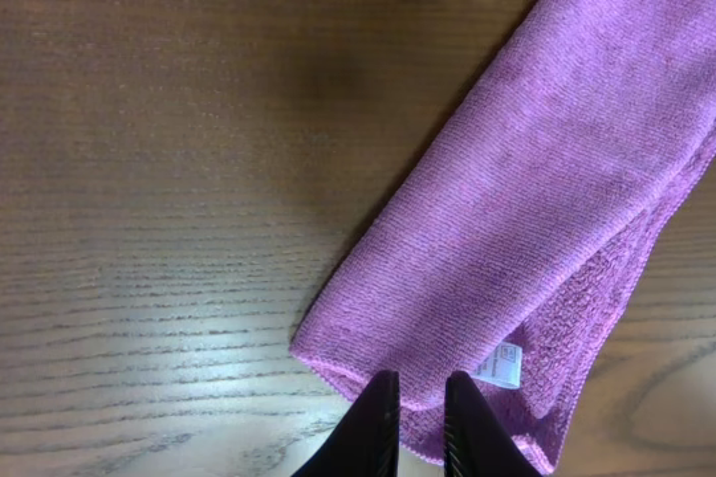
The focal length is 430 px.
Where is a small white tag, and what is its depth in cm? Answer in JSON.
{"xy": [497, 371], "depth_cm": 19.5}
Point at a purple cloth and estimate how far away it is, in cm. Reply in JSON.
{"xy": [500, 253], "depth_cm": 19.4}
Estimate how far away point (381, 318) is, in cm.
19.0
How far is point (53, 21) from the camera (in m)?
0.15
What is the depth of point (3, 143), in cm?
15.5
